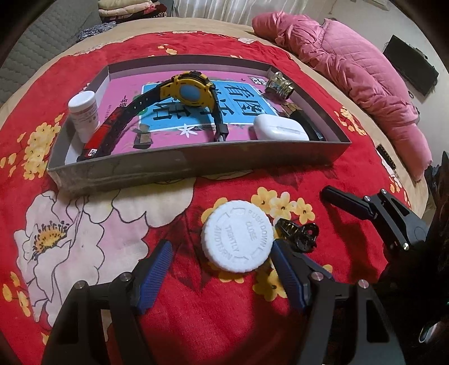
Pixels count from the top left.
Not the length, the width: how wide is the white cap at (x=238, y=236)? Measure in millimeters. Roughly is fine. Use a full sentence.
Edge to edge, the white cap at (x=238, y=236) spans 48 mm.
